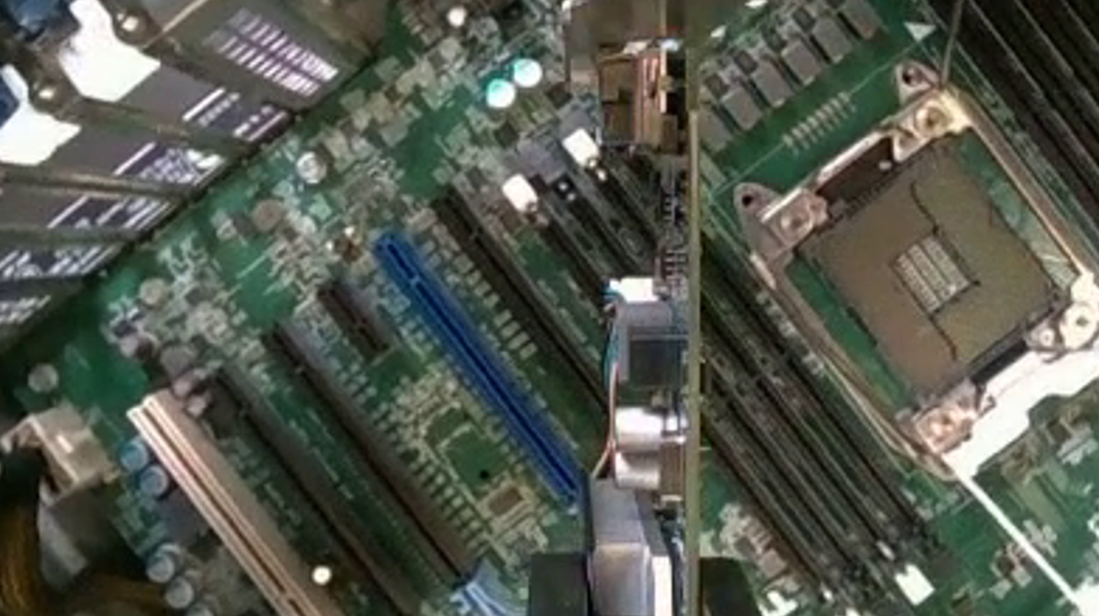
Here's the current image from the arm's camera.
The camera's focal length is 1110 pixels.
Q1. In this image, is the bare CPU socket at column 934, row 260 narrower than 7 cm? (yes/no)
A1. yes

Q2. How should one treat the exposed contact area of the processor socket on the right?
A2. Avoid touching the contacts.

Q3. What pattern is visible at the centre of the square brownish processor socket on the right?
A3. A small, pale rectangular grid is visible at its centre.

Q4. How far do you reckon the item at column 653, row 386 is from the bare CPU socket at column 934, row 260?
A4. 18.5 cm

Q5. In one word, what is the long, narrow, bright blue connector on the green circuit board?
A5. Slot

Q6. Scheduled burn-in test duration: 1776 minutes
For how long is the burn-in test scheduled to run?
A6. The burn-in test is scheduled to run for 1776 minutes.

